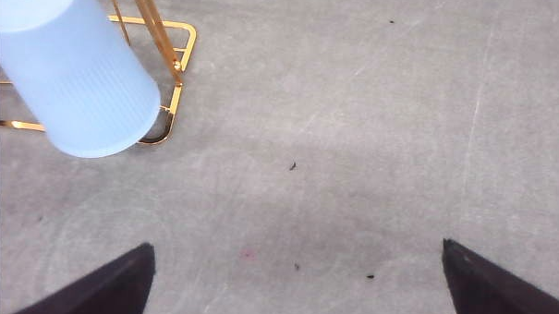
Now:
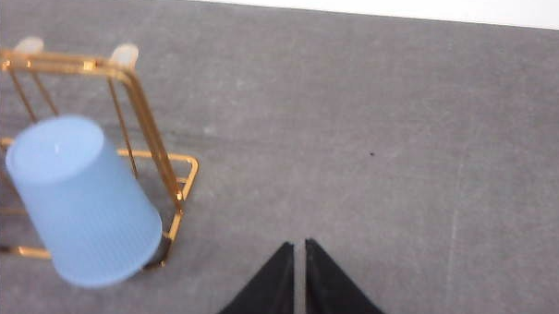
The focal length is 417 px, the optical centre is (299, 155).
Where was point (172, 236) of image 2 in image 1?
[173, 111]
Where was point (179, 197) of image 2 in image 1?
[177, 68]
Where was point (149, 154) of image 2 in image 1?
[141, 20]
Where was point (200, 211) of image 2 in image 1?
[201, 83]
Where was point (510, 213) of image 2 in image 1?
[541, 87]
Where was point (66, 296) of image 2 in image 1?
[66, 170]
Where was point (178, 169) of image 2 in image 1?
[175, 37]
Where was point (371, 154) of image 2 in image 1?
[391, 22]
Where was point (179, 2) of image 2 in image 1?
out of view
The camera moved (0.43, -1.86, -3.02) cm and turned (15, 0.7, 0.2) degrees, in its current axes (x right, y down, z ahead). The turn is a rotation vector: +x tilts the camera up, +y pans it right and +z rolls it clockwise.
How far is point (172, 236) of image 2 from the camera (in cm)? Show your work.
In image 1: (173, 111)
Lens distortion: small
Without the rotation = (173, 111) rotated by (-15, -0.7, -0.2) degrees = (167, 221)
Shift in y = 221 - 236 = -15 px
Pixels from centre = 221 - 155 = 66 px
Depth = (focal length * move down - pixels from centre * move ahead) / shift = (417 * (-1.86) - 66 * (-3.02)) / (-15) = (-775.62 - (-199.32)) / (-15) = -576.3 / (-15) = 38.4 cm
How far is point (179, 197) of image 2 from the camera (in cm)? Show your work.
In image 1: (177, 68)
Lens distortion: small
Without the rotation = (177, 68) rotated by (-15, -0.7, -0.2) degrees = (174, 179)
Shift in y = 179 - 197 = -18 px
Pixels from centre = 179 - 155 = 24 px
Depth = (focal length * move down - pixels from centre * move ahead) / shift = (417 * (-1.86) - 24 * (-3.02)) / (-18) = (-775.62 - (-72.48)) / (-18) = -703.14 / (-18) = 39.1 cm
